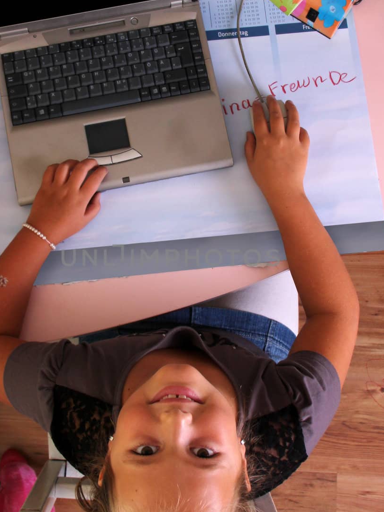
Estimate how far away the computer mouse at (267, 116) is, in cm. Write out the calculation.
Edge pixels: (249, 114), (287, 114)
Physical size: about 5.7 cm
Size in pixels = 287 - 249 = 38 px
Focal length: about 540 px
Depth = focal length * physical size / size in pixels = 540 * 5.7 / 38 = 81.0 cm
